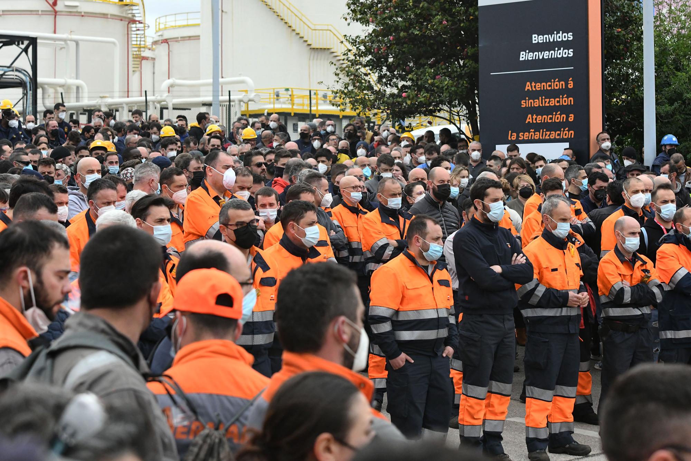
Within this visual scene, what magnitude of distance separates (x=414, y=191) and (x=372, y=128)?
17139 mm

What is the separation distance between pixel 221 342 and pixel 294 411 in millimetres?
1000

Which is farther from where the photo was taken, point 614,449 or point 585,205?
point 585,205

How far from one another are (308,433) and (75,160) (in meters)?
10.7

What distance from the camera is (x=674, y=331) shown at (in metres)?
7.73

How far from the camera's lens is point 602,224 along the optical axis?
9.19m

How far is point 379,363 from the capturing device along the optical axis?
778cm

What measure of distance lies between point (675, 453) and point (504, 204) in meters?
8.13

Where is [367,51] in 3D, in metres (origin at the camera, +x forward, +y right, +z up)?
(19.34, 0.52, 4.30)

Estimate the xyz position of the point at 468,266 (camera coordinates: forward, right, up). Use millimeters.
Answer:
(6859, 1046, -306)

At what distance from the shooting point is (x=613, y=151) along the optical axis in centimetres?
1759

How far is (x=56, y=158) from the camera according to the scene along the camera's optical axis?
11.9 metres

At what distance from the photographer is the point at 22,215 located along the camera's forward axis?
5852 mm

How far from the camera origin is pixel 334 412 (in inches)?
87.7

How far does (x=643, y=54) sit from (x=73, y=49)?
2565 centimetres

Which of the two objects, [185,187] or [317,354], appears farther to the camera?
[185,187]

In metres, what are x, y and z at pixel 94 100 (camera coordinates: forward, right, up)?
(30.47, -9.48, 4.90)

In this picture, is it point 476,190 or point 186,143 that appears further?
point 186,143

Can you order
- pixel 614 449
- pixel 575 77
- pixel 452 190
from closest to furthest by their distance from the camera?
1. pixel 614 449
2. pixel 452 190
3. pixel 575 77

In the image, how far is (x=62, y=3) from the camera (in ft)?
110

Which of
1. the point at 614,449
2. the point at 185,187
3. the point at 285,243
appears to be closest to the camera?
the point at 614,449

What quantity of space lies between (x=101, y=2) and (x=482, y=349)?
31918mm

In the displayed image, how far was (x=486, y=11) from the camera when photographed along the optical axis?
15422mm
